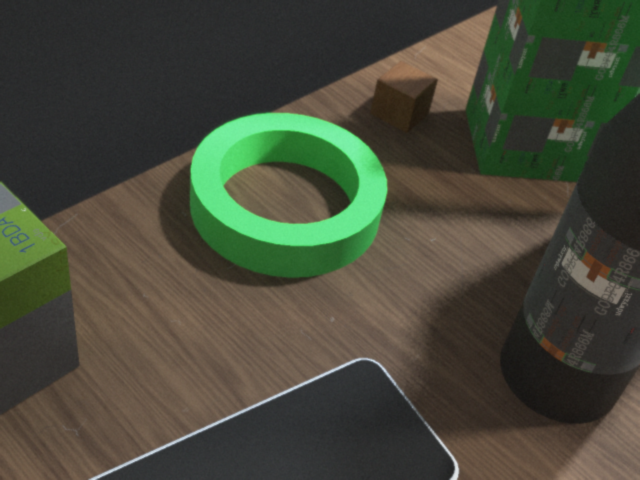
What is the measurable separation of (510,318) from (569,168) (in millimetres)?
124

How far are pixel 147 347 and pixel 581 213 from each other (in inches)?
8.09

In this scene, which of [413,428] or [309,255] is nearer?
[413,428]

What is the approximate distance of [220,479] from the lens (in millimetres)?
365

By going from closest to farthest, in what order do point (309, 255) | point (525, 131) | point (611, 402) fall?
point (611, 402), point (309, 255), point (525, 131)

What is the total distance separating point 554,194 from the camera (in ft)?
1.747

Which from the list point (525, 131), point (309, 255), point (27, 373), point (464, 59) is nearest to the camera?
point (27, 373)

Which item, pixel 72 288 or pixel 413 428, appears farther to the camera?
pixel 72 288

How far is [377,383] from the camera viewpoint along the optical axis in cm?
40.9

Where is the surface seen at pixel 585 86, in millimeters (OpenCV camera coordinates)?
(147, -85, 491)

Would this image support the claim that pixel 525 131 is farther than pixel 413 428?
Yes

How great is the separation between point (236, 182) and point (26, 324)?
17.6cm

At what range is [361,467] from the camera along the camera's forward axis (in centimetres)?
37.7

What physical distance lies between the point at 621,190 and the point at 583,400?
0.119 m

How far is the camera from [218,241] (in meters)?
0.458

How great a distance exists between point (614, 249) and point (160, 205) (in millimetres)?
247

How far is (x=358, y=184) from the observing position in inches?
19.05

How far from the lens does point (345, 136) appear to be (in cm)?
50.7

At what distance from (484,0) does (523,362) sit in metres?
1.808

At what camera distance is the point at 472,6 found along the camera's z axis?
2057 millimetres

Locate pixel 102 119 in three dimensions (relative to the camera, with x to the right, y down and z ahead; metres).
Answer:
(-0.395, -0.219, 1.606)

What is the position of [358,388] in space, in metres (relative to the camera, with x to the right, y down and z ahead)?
(0.018, 0.068, 0.406)

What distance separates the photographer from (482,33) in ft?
2.132
